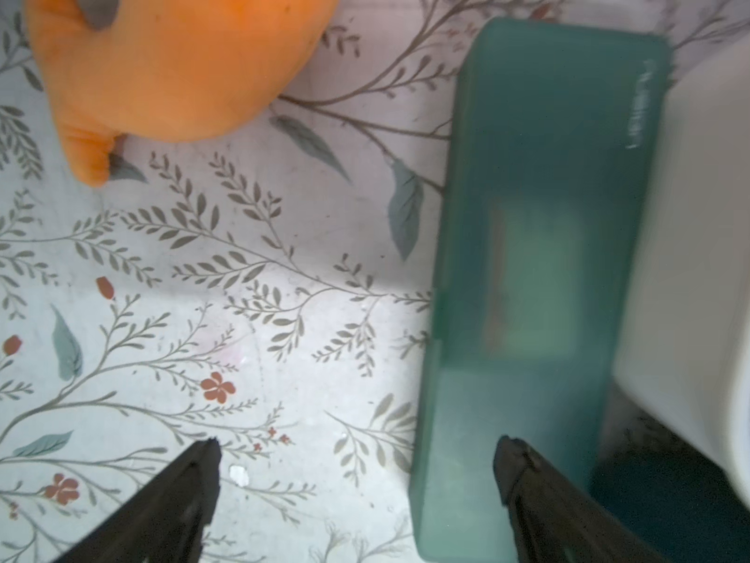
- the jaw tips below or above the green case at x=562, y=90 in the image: below
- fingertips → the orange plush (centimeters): 12.2
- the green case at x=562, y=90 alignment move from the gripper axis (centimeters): right 6.8, up 9.3
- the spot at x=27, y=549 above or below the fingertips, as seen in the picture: below
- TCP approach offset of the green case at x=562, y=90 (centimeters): 6.3
